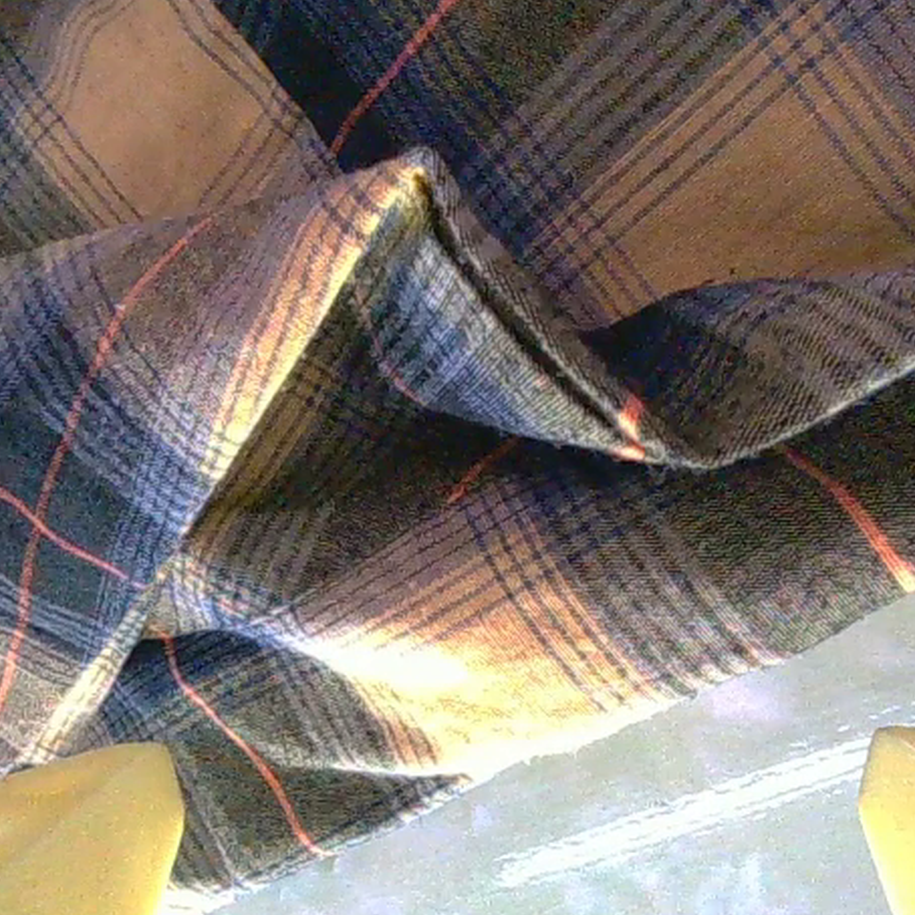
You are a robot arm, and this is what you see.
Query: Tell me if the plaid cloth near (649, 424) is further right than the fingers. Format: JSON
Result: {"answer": true}
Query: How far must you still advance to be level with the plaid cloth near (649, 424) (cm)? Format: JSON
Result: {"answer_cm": 3.1}
